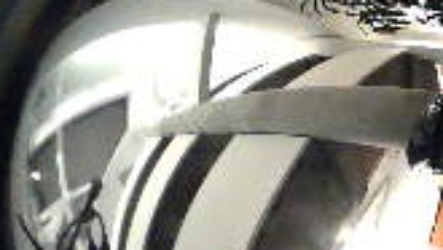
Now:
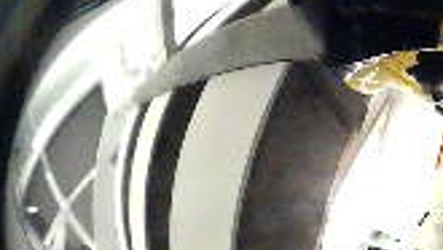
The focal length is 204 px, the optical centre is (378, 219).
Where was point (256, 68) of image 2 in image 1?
[281, 136]
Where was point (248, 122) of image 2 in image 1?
[267, 182]
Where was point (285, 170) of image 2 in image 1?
[291, 231]
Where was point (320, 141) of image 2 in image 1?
[325, 210]
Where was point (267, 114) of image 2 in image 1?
[285, 179]
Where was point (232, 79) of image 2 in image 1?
[257, 141]
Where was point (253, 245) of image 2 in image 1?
out of view
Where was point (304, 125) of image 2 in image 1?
[314, 194]
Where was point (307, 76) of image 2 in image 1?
[323, 153]
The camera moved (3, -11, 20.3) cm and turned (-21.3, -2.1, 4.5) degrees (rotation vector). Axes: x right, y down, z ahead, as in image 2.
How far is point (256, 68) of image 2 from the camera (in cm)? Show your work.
Match in image 1: (281, 136)
Lens distortion: too large to triangulate
Depth ~ 156.5 cm
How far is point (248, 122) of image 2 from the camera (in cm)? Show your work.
Match in image 1: (267, 182)
Lens distortion: too large to triangulate
Depth ~ 152.2 cm
